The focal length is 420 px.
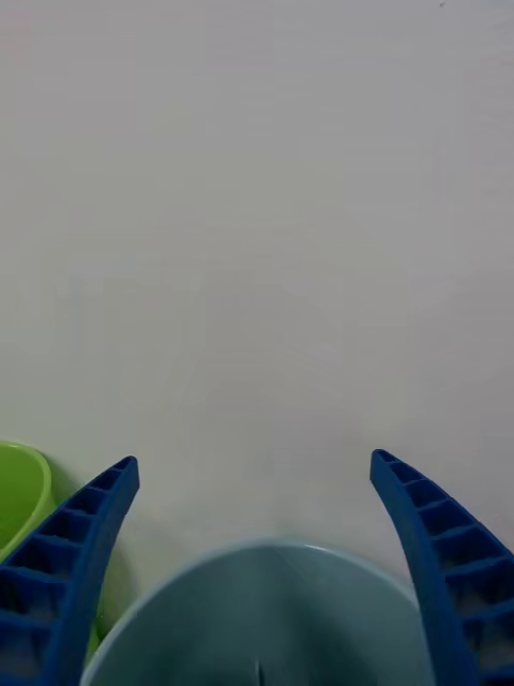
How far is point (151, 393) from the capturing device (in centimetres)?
25.1

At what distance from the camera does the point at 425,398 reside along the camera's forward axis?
0.191m

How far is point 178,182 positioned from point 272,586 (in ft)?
0.732

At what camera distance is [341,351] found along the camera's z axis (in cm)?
19.8

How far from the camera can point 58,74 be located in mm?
201

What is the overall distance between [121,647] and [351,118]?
253 mm

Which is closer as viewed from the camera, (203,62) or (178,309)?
(203,62)

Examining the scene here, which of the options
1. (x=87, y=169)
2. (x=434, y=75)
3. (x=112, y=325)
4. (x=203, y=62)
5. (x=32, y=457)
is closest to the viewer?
(x=434, y=75)

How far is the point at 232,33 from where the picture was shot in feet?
0.553

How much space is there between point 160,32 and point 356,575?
0.274 m

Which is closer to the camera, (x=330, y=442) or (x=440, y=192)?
(x=440, y=192)

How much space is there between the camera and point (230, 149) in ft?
0.604

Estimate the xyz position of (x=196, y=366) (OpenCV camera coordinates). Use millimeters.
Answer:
(-31, 11, 231)

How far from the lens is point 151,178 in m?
0.202

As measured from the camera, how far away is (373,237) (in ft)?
0.575

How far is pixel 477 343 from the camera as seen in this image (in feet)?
0.574

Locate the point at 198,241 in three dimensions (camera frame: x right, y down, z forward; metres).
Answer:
(-0.026, -0.051, 0.205)

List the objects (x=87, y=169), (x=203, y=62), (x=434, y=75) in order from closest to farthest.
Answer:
(x=434, y=75) → (x=203, y=62) → (x=87, y=169)

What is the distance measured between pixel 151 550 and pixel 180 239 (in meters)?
0.231

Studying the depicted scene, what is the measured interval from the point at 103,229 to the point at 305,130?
0.116m

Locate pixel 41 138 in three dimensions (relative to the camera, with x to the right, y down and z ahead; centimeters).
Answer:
(-11.0, -10.8, 21.7)

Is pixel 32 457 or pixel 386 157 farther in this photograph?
pixel 32 457

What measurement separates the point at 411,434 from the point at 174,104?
0.187 m
